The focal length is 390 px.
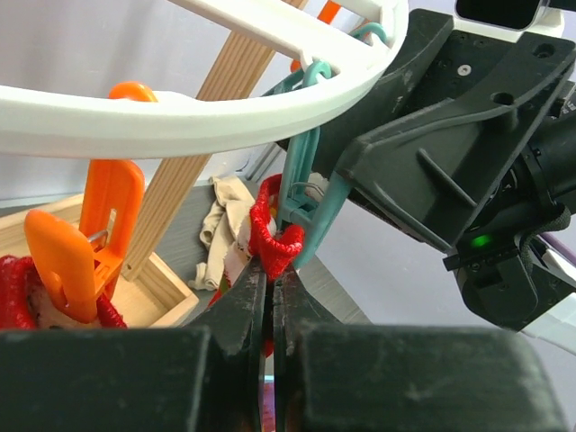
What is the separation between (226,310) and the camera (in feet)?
0.29

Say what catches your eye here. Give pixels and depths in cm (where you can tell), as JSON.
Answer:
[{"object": "white hanger ring", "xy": [118, 112]}, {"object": "orange clip", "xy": [86, 244]}, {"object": "teal clip", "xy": [300, 172], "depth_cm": 13.8}, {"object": "red sock", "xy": [274, 241], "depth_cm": 12.5}]

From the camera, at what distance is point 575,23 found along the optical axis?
644 millimetres

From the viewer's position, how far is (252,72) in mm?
388

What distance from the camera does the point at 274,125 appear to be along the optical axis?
105 mm

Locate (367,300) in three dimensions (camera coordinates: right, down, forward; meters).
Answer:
(0.180, 0.191, 0.887)

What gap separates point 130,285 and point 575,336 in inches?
20.36

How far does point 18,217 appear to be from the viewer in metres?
0.48

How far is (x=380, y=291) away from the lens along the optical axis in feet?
2.86

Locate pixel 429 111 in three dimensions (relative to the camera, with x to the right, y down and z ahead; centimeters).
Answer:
(5.3, -3.9, 14.6)

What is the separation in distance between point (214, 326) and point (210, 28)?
0.59m

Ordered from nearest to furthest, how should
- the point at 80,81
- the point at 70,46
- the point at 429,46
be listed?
the point at 429,46
the point at 70,46
the point at 80,81

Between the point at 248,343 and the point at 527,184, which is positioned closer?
the point at 248,343

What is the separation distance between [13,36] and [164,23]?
18.2cm

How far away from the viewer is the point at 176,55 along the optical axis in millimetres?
569

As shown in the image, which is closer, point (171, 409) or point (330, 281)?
point (171, 409)

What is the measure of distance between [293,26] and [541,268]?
0.24 metres

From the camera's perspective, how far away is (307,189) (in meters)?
0.14
